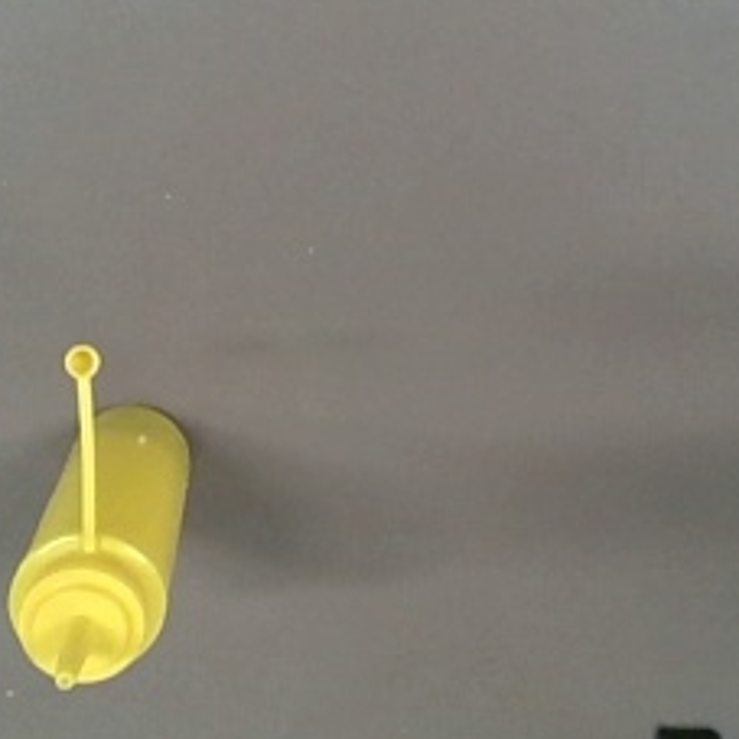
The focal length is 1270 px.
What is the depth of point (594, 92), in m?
0.494
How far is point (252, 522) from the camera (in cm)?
52.5
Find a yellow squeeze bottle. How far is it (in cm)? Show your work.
Location: (99, 564)
Edge pixels: (46, 510), (176, 541)
Span in the image = sqrt((176 - 46)**2 + (541 - 510)**2) = 134 px
True span ~ 4.3 cm
Distance = focal length * true span / span in the image = 1270 * 4.3 / 134 = 40.8 cm
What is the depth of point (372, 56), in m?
0.488
